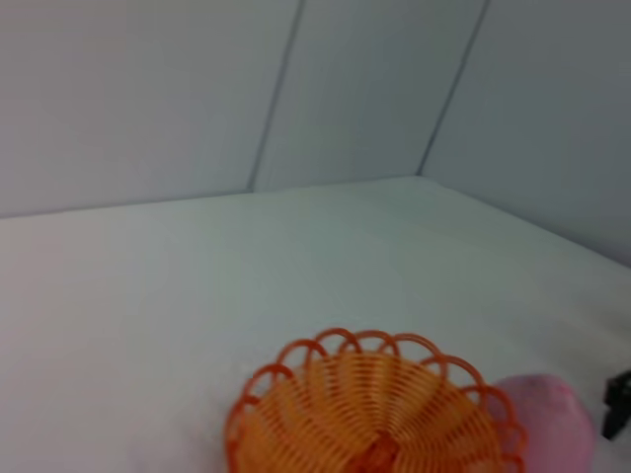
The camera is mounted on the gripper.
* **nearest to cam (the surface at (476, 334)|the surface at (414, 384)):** surface at (414, 384)
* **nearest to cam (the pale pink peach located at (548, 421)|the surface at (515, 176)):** pale pink peach located at (548, 421)
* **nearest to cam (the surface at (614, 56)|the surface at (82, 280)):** surface at (82, 280)
